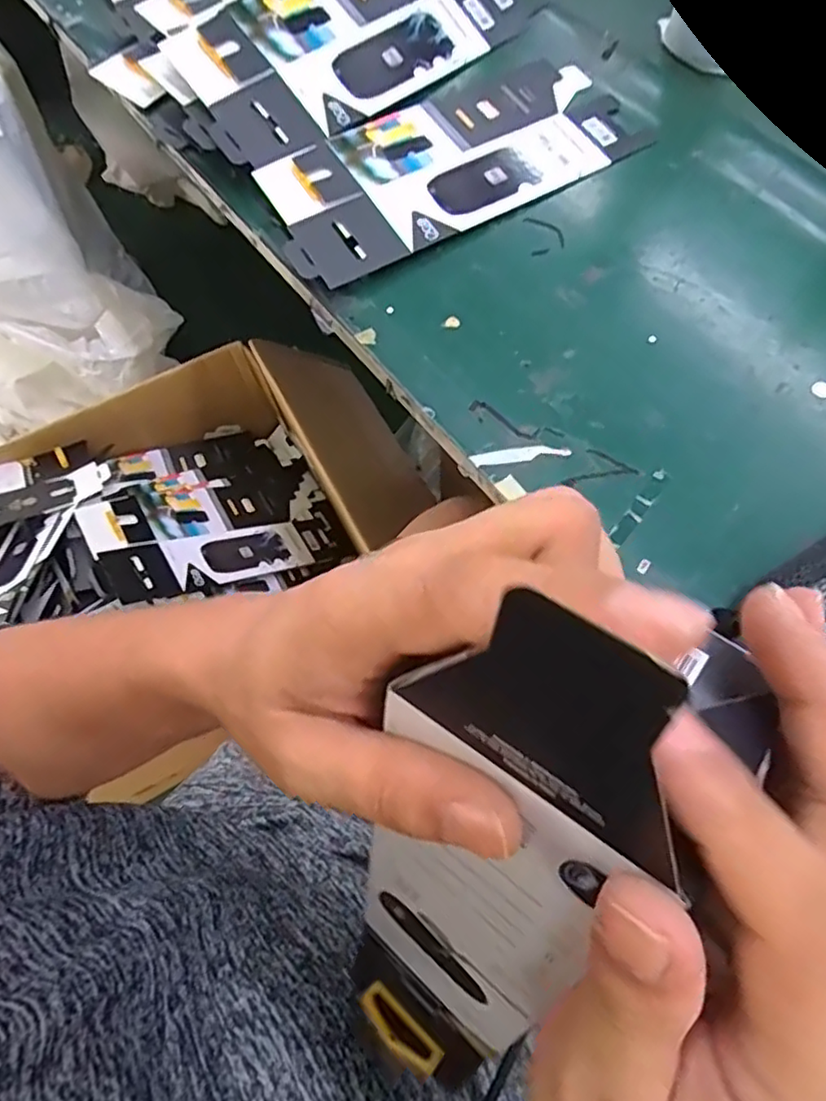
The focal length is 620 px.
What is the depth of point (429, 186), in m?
0.529
